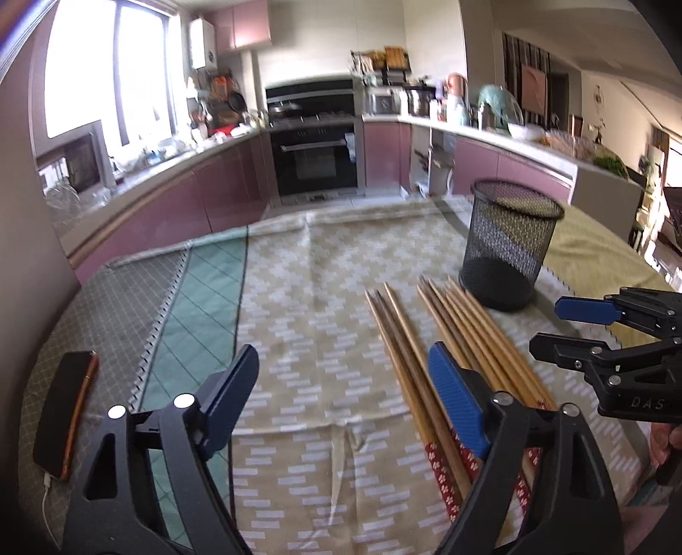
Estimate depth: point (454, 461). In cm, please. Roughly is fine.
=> 11 cm
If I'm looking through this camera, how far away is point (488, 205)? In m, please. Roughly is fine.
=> 0.17 m
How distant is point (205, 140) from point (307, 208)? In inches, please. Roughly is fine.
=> 44 in
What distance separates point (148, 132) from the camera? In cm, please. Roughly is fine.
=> 99 cm
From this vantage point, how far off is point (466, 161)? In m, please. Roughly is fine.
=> 1.15 m
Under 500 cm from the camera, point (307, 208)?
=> yes
